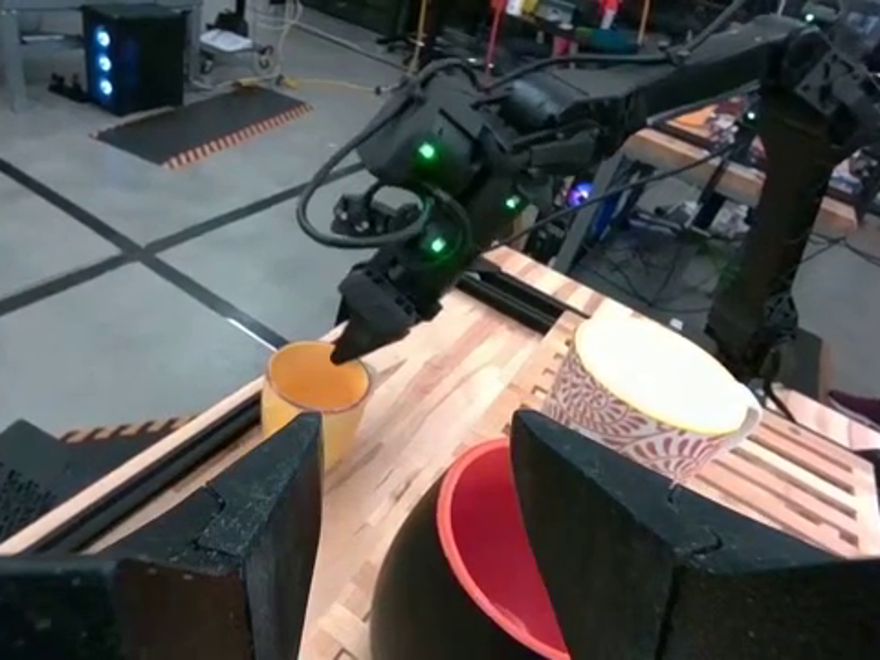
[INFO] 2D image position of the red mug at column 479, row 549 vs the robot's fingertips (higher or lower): Lower.
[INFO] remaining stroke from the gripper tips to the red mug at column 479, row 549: 103 mm.
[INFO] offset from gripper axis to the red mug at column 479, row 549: Right by 37 mm, down by 111 mm.
